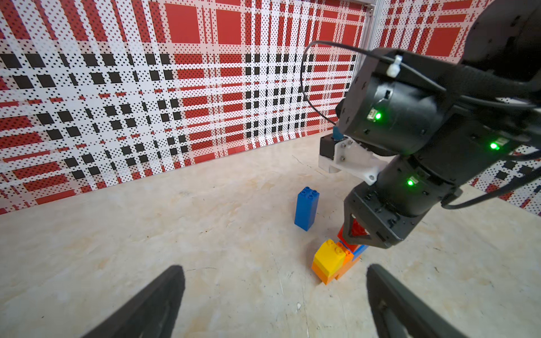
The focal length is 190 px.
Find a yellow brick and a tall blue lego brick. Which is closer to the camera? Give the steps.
Yellow brick: at (329, 256), depth: about 28.0 cm
Tall blue lego brick: at (308, 196), depth: about 36.0 cm
Compare the depths: 28.0 < 36.0
Answer: yellow brick
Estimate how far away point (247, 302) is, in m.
0.283
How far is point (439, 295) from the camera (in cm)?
30.0
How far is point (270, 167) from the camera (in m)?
0.584
